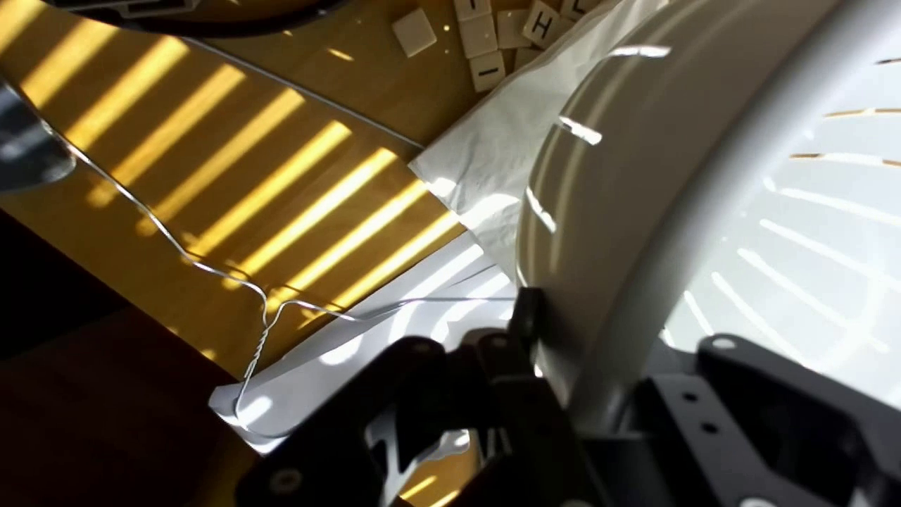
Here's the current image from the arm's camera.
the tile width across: 0.019 metres
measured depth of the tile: 0.286 metres
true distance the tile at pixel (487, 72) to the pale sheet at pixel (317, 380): 0.233 metres
